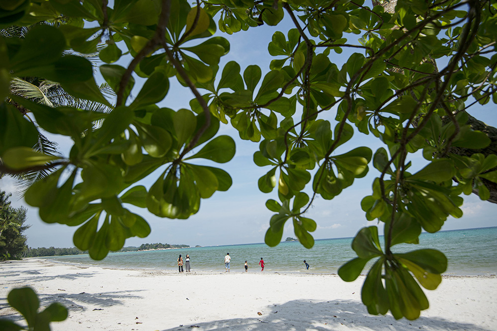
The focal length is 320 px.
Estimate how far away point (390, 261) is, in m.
0.727
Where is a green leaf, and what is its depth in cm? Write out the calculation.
Location: (375, 290)
Endpoints: (374, 262), (375, 314)
Apparent size = √((375 − 374)² + (314 − 262)²) = 52 px
Real size ≈ 12.0 cm
Depth = focal length × real size ÷ apparent size = 320 × 12.0 ÷ 52 = 73.8 cm
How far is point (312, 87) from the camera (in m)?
0.814
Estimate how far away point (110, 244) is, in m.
0.738
